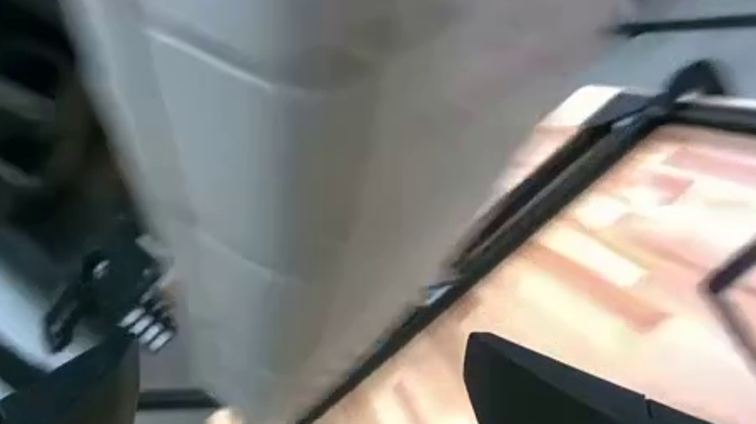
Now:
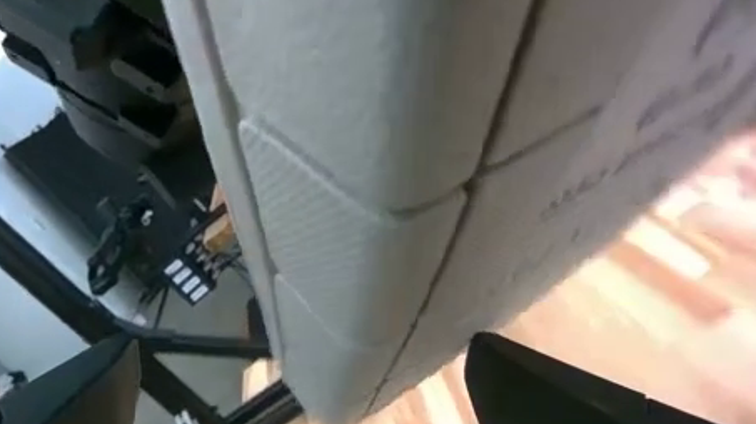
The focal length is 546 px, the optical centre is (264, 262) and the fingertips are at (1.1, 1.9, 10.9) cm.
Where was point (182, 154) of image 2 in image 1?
[68, 196]
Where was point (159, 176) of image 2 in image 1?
[38, 237]
